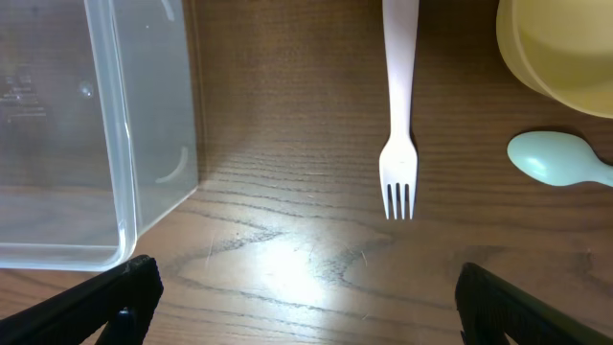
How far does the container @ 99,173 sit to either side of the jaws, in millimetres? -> Something like 168 millimetres to the left.
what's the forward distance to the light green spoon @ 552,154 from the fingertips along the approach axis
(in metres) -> About 0.113 metres.
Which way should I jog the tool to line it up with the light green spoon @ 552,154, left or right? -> Easy: right.
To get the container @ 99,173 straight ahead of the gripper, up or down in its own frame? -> Move down.
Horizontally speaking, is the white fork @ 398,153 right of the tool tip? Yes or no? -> Yes
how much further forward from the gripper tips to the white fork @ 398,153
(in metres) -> Approx. 0.127 metres.
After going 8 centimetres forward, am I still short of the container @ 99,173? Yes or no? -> Yes
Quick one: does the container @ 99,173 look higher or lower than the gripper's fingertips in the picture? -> The container @ 99,173 is higher in the picture.
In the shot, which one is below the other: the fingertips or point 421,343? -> Point 421,343 appears below the fingertips in the shot.
